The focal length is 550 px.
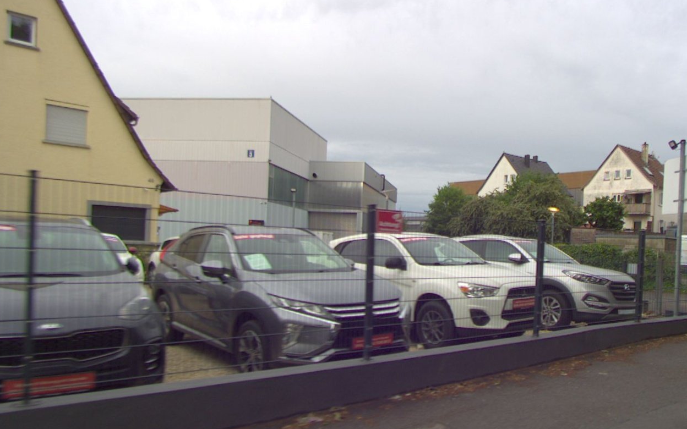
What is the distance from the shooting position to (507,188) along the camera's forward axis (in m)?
56.5

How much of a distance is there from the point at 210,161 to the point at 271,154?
15.9ft

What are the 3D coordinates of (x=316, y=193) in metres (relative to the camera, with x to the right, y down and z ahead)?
(-2.48, -1.93, 53.94)

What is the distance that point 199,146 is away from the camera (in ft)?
147

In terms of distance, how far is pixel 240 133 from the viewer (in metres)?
44.1

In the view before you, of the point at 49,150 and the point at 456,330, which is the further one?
the point at 49,150

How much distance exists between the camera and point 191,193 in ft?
147

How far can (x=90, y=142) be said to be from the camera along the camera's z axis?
64.0 feet

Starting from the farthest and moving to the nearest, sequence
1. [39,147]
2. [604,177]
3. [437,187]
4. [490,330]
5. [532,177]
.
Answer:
[437,187] → [604,177] → [532,177] → [39,147] → [490,330]

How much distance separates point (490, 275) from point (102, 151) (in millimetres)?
16512

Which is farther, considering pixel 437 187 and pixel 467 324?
pixel 437 187

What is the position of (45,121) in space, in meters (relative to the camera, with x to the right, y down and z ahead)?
(-9.59, -2.86, 18.80)

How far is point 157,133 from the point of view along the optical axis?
1801 inches

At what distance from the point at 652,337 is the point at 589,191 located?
58.6 metres

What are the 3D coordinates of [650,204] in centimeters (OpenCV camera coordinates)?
(3191, -104, 5439)

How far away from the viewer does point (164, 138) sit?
4555cm

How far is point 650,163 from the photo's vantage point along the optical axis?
5826 cm

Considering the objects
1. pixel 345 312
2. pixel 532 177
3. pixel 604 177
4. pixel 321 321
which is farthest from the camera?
pixel 604 177

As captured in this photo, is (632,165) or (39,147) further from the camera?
(632,165)

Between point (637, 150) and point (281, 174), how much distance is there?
40.1m

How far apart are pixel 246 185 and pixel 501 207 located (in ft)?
75.8

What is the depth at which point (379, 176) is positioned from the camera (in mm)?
61541

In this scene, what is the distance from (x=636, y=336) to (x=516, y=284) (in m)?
2.10
